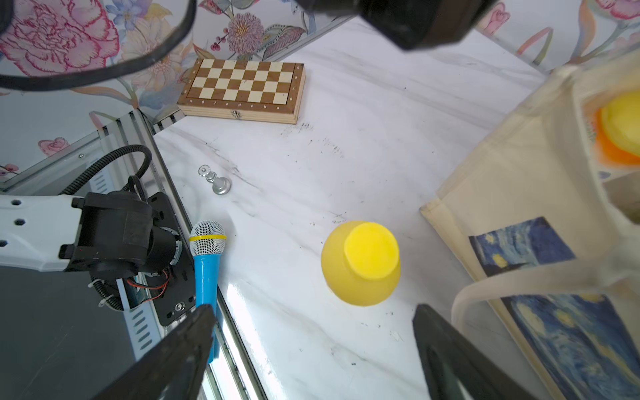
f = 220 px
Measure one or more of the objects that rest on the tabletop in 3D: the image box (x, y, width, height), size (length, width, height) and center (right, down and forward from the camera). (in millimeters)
1. clear chess piece: [198, 165, 33, 30]; [29, 22, 65]; [-171, -30, 364] mm

